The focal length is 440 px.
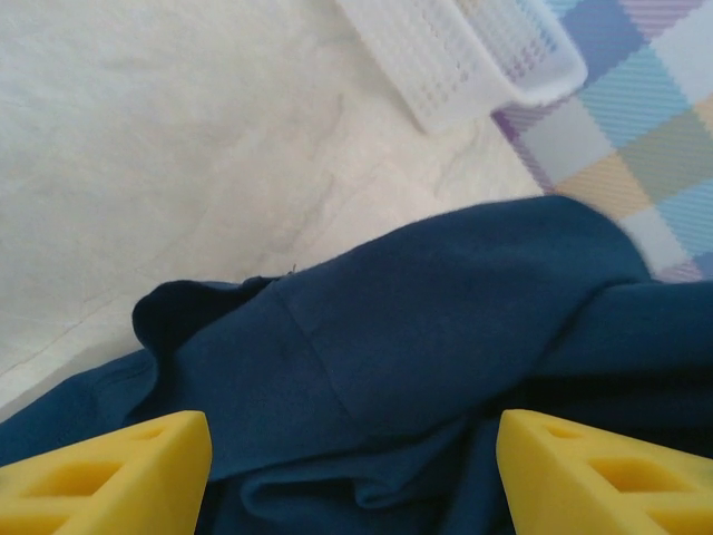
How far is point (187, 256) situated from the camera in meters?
0.25

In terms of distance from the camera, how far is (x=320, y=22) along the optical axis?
417 millimetres

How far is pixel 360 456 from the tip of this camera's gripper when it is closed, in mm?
44

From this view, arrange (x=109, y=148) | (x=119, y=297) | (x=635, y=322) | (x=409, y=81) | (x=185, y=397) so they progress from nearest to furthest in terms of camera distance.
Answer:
1. (x=635, y=322)
2. (x=185, y=397)
3. (x=119, y=297)
4. (x=109, y=148)
5. (x=409, y=81)

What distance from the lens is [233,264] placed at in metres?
0.27

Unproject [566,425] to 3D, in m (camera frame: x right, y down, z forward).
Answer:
(0.040, 0.029, 0.081)

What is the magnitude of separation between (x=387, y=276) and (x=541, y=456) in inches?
2.97

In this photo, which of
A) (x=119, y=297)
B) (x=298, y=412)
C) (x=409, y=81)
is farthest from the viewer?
(x=409, y=81)

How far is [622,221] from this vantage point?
592 mm

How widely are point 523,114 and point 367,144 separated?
0.33 metres

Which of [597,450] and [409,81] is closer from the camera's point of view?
[597,450]

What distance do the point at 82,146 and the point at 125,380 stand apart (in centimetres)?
13.7

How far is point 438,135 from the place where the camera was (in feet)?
1.52

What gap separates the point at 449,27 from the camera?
35.1 centimetres

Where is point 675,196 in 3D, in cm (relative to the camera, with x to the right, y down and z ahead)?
(40.9, -9.1, 54.3)

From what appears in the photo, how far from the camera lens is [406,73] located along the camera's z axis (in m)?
0.42

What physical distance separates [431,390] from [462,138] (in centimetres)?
42.5

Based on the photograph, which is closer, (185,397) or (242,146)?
(185,397)

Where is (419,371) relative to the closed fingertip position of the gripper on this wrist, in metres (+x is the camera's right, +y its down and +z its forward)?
(0.019, -0.006, 0.029)

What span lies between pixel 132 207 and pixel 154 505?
20.8cm

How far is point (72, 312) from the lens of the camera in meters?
0.21

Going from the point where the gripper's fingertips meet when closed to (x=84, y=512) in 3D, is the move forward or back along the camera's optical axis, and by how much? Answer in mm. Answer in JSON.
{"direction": "back", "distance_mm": 36}

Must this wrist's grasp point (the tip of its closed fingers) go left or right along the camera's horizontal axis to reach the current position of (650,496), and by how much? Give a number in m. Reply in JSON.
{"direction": "right", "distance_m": 0.040}

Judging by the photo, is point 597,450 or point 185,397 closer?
point 597,450

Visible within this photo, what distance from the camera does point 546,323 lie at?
0.361 feet

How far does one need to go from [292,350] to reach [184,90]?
0.23 metres

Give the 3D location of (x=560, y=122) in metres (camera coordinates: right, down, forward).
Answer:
(0.281, -0.196, 0.580)
